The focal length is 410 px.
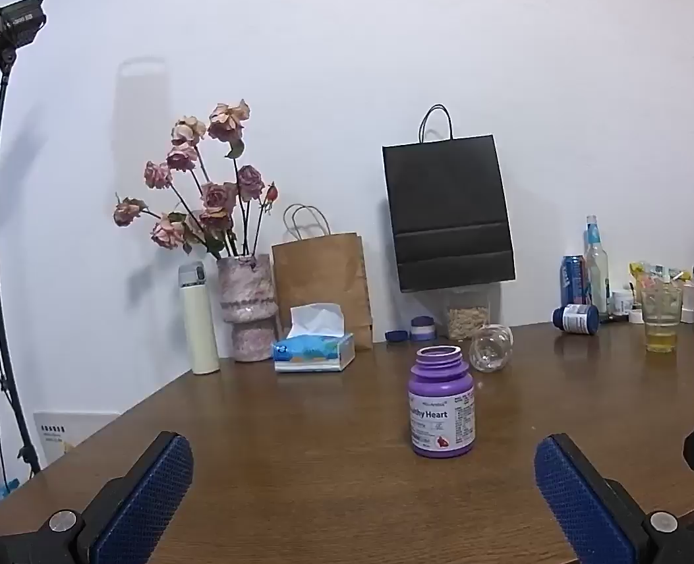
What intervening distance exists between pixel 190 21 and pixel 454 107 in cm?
78.9

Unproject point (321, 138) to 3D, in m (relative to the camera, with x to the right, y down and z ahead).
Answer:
(-0.062, -0.347, 0.943)

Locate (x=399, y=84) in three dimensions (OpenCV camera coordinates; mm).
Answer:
(125, -494, 926)

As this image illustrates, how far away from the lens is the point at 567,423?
367 millimetres

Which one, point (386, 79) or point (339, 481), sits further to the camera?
point (386, 79)

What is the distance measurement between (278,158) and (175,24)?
1.896ft

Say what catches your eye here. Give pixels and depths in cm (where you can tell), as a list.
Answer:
- clear cup (491, 348)
- wooden table (300, 491): 31.5 cm
- upright purple bottle (441, 402): 34.2 cm

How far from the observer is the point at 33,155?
980 millimetres

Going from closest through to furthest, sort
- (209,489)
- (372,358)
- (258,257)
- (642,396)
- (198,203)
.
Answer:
(209,489)
(642,396)
(372,358)
(258,257)
(198,203)

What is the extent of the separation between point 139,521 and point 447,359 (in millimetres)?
316

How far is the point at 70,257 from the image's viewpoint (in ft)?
3.243

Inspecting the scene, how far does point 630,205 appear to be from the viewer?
91.0cm

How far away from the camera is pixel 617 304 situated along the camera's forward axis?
0.862 meters

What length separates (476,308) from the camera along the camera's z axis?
0.857 m

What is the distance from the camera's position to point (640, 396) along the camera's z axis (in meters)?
0.386

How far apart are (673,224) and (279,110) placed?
1149mm

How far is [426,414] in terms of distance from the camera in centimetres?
34.8

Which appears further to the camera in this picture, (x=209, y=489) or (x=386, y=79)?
(x=386, y=79)
